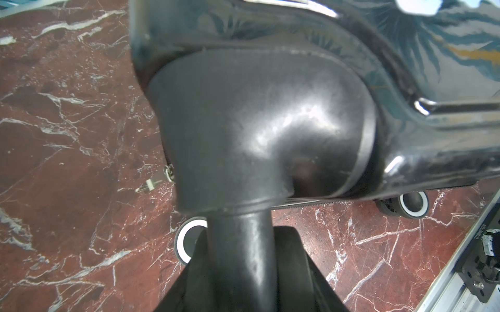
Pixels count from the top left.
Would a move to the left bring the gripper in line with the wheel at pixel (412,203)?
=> nope
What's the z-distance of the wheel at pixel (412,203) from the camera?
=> 28.0 cm
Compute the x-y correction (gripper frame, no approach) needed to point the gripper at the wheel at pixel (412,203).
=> 26.2 cm right and 10.3 cm down
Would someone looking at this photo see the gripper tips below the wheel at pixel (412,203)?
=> yep
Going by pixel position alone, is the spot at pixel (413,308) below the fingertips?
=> yep
